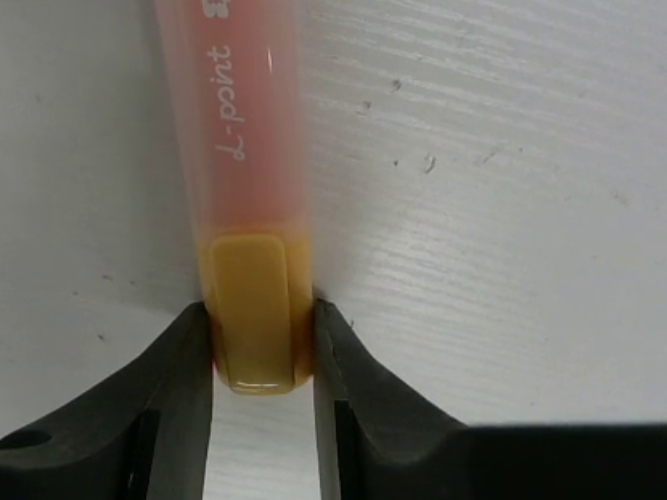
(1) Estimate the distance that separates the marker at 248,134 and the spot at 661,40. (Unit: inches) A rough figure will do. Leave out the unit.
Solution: 3
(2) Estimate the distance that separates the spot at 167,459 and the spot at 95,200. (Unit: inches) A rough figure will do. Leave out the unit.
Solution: 3
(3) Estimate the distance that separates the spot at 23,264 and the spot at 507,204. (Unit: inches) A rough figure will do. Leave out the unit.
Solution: 4
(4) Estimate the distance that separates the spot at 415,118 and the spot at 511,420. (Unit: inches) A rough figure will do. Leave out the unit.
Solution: 4
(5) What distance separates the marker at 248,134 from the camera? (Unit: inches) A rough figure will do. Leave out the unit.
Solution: 5
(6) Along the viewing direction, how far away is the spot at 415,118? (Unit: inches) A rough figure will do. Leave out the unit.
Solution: 5
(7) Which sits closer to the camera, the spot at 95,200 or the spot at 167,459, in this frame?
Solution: spot at 167,459
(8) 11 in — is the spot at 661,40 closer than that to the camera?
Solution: Yes.
